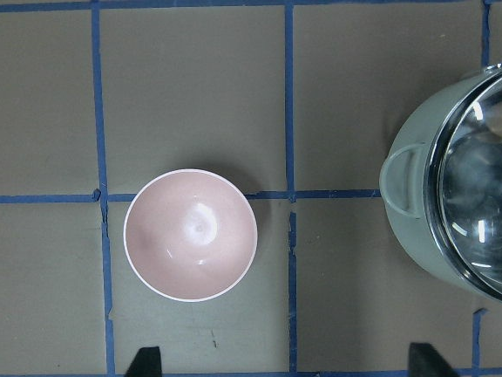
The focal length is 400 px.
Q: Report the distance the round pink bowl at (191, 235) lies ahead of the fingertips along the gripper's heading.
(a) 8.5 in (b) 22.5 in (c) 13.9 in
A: (c) 13.9 in
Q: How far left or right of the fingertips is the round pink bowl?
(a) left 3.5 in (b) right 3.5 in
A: (a) left 3.5 in
